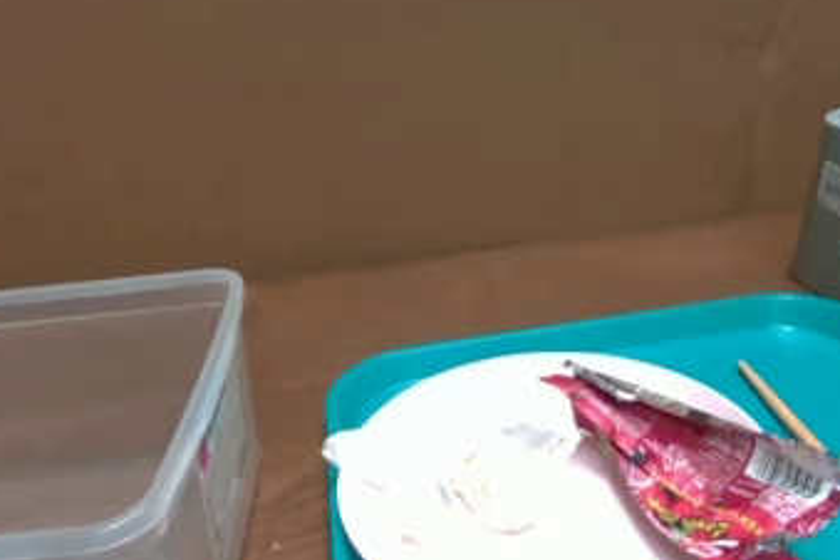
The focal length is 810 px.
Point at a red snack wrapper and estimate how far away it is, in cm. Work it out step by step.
Pixel: (739, 491)
Edge pixels: (664, 532), (705, 415)
Size in pixels = sqrt((705 - 664)^2 + (532 - 415)^2) = 124 px
Physical size ≈ 5.1 cm
Depth = focal length * physical size / size in pixels = 810 * 5.1 / 124 = 33.3 cm
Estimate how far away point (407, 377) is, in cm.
45.4
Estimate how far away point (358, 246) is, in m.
0.617
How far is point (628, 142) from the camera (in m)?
0.585
